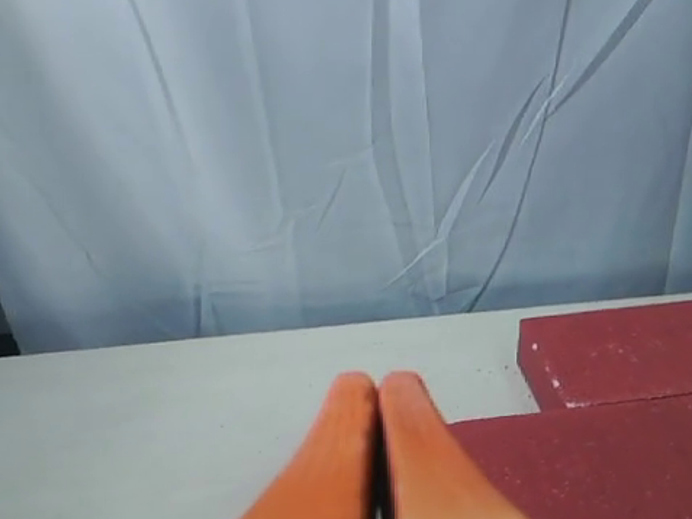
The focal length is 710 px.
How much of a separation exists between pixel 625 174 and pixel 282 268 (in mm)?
366

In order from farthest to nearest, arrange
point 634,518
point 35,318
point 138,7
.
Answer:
1. point 35,318
2. point 138,7
3. point 634,518

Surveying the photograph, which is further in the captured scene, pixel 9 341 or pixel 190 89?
pixel 9 341

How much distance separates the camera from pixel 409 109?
673 mm

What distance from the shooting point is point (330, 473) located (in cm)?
8.5

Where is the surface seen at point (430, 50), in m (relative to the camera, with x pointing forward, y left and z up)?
(0.645, -0.077, 0.191)

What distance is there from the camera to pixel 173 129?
0.66 metres

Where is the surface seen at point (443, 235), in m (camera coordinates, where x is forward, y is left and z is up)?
(0.745, -0.102, 0.025)

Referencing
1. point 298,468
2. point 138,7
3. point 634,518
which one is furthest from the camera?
point 138,7

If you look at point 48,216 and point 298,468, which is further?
point 48,216

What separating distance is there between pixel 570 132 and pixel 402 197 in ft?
0.58

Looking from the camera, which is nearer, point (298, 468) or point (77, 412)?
point (298, 468)

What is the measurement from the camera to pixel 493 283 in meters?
0.78

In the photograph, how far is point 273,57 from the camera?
0.63 meters

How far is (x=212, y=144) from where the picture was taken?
671mm

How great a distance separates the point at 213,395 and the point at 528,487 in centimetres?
30.2

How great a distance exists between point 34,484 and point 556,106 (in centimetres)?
56.2

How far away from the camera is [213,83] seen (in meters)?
0.64

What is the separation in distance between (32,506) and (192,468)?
118 millimetres

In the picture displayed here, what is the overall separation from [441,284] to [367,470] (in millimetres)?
691

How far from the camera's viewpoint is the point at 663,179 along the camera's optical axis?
2.377ft

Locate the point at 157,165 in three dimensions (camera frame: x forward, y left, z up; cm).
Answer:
(67.6, 17.7, 8.8)

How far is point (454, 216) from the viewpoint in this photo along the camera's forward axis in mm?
735
